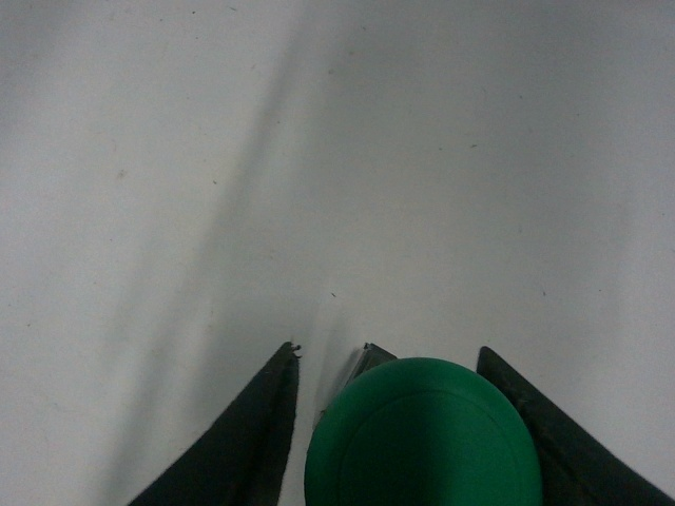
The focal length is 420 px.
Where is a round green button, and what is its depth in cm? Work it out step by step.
Position in the image: (420, 431)
Edge pixels: (314, 432), (527, 432)
Size in pixels = 527 - 314 = 213 px
Physical size ~ 3.7 cm
Depth = focal length * physical size / size in pixels = 420 * 3.7 / 213 = 7.3 cm
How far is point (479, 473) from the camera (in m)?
0.065
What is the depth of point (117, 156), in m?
0.154
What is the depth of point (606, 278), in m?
0.154
